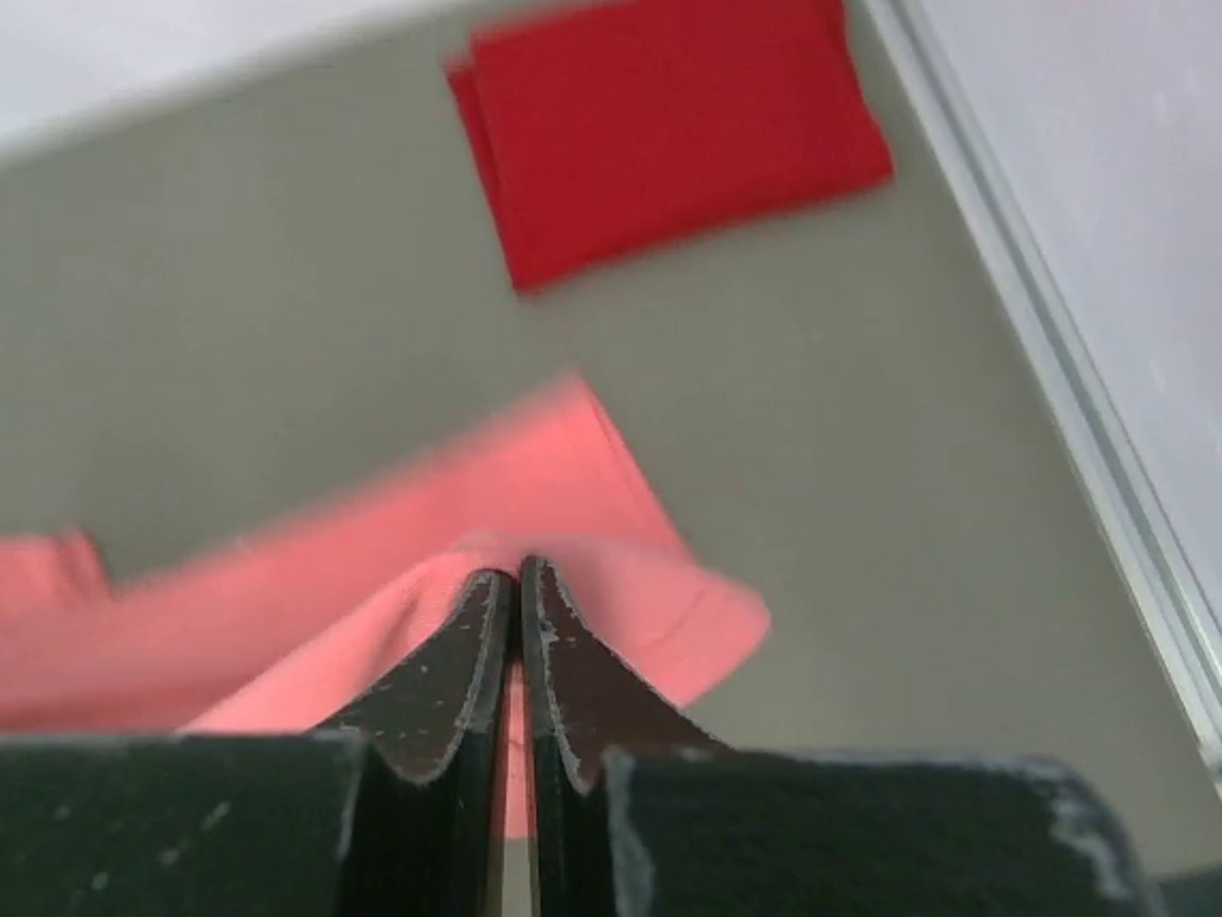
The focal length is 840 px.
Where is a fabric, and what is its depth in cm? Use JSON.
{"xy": [678, 107], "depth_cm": 57.5}
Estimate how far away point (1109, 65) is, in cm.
45.2
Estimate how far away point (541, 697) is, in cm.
8.6
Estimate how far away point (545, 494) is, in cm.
52.4
